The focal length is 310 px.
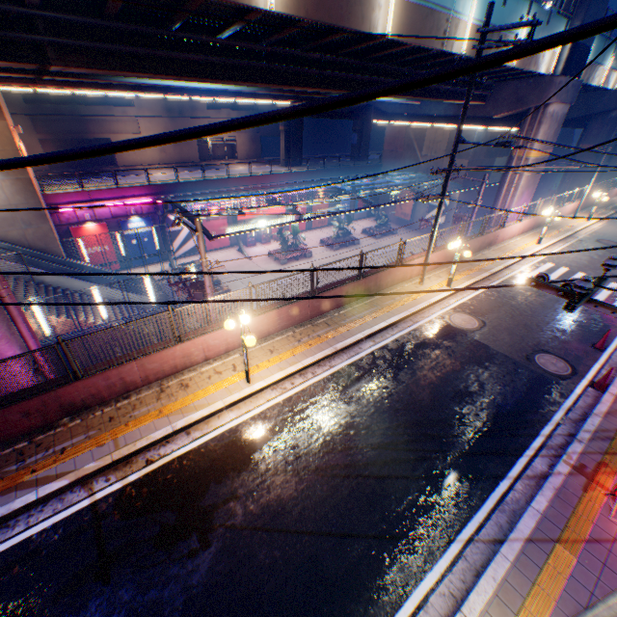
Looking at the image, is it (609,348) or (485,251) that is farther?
(485,251)

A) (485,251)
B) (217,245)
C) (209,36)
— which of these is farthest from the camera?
(217,245)

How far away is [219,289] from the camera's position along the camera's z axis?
23734mm

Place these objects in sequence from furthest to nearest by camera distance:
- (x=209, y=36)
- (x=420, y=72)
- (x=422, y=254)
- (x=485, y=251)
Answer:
(x=485, y=251), (x=420, y=72), (x=422, y=254), (x=209, y=36)

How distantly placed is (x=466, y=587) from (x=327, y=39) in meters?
16.2

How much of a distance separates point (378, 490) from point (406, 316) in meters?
7.34

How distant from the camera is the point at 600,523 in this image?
6324 millimetres

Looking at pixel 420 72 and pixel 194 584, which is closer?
pixel 194 584

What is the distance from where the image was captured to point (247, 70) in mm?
12141

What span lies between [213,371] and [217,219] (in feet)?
84.1

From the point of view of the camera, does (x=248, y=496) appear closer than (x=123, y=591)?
No

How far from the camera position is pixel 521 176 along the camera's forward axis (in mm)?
22234

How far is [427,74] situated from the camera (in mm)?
1023

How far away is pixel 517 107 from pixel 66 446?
29170 mm

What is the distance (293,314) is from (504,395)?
729 cm

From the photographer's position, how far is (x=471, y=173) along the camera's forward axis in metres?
35.2

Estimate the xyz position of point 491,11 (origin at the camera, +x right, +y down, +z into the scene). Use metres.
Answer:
(5.78, -9.41, 9.76)

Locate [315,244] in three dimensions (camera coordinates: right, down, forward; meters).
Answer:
(0.84, -7.48, 36.00)

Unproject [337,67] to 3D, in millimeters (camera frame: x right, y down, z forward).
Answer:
(1367, -11184, 14344)

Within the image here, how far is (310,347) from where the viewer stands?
10773 millimetres

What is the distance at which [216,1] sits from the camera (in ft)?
26.6

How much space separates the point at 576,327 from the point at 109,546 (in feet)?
55.0

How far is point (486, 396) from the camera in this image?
30.8 ft
